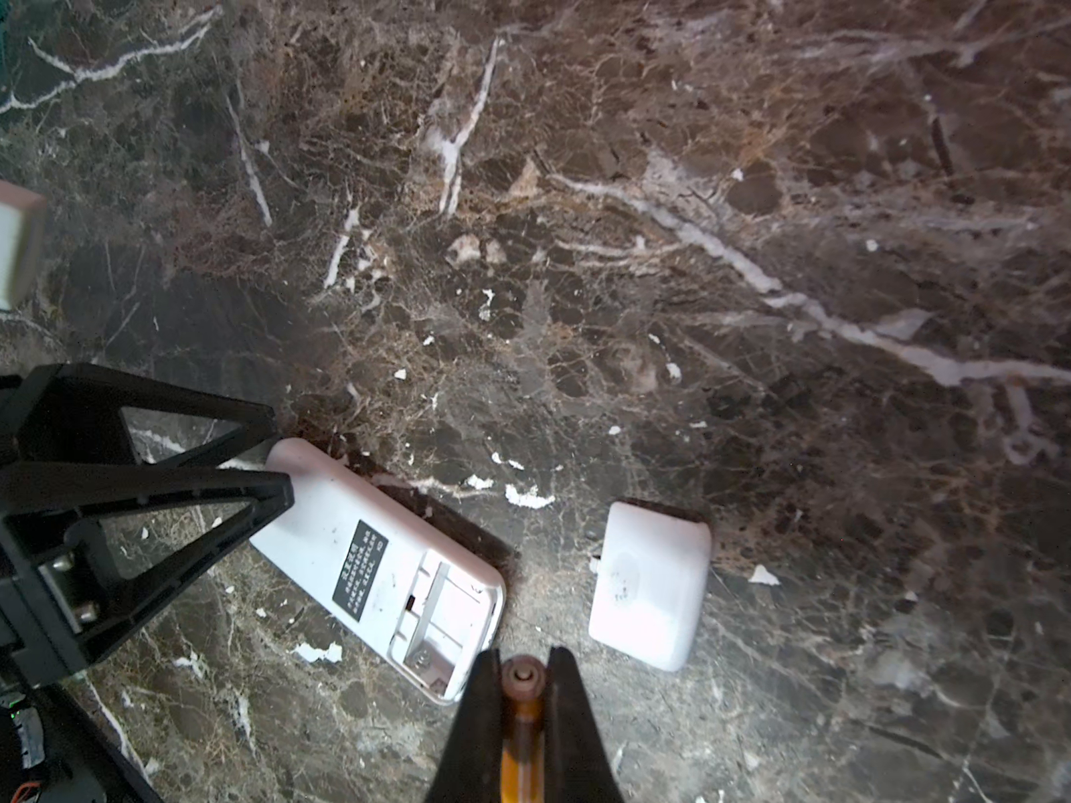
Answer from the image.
Query: camera-relative depth of the orange battery versus the white battery cover near (649, 584): closer or farther?
Result: closer
Query: Is the white battery cover near (649, 584) narrow enough for the fingers, given they open to 2 cm? Answer yes or no.
Result: no
